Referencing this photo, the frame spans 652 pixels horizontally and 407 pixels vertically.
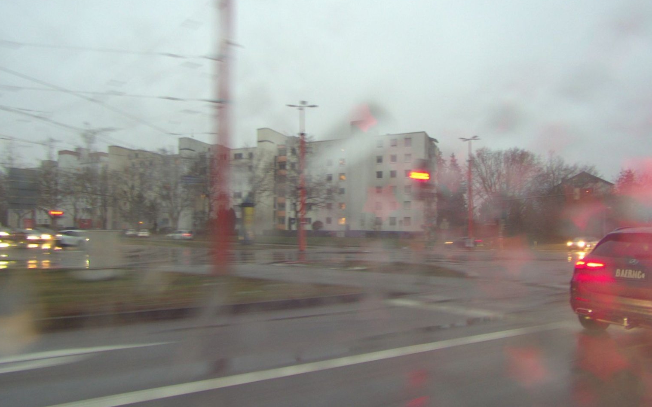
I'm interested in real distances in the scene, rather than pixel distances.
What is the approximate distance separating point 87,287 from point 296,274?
677 centimetres

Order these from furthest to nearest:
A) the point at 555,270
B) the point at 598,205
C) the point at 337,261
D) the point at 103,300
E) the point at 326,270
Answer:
the point at 337,261
the point at 326,270
the point at 103,300
the point at 555,270
the point at 598,205

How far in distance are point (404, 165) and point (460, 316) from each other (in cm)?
7281

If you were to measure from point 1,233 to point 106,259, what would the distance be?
45.6m

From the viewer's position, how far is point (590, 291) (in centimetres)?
570

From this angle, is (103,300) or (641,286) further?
(103,300)

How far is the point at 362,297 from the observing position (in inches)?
356

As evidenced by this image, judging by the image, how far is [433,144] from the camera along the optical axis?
80.4 meters

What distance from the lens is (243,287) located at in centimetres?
911

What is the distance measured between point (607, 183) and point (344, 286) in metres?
5.87

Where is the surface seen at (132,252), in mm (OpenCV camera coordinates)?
(-5820, 1410, 12237)

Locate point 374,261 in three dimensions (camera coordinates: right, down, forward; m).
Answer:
(2.08, 2.40, 18.32)

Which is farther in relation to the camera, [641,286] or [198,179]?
[198,179]

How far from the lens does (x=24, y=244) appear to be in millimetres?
32680

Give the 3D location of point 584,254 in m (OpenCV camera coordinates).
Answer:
(3.34, 0.64, 5.73)

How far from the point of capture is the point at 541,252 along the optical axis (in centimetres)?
610

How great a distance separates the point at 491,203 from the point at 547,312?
153ft

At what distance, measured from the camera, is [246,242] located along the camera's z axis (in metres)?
43.9

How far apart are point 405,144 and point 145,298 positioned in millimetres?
74745

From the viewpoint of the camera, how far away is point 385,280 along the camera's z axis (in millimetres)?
12416

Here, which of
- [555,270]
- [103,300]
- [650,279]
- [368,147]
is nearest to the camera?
[650,279]

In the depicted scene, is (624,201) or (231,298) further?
(231,298)

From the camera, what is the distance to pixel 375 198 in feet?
264
